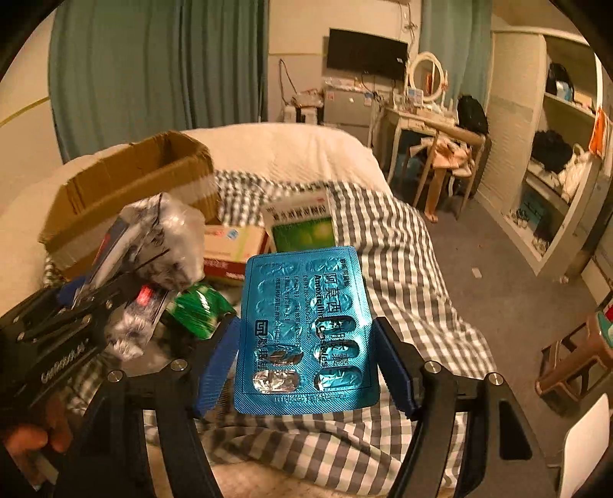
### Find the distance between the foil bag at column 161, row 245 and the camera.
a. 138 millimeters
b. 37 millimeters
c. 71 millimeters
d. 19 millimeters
a

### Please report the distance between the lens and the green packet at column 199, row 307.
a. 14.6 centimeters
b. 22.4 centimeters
b

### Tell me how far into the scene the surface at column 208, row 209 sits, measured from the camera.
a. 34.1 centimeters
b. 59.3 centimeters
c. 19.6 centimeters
a

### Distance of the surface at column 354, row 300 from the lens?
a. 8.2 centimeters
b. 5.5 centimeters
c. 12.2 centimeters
c

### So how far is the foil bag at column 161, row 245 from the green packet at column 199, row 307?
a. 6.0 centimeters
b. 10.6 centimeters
b

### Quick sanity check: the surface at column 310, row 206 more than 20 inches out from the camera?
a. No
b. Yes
a

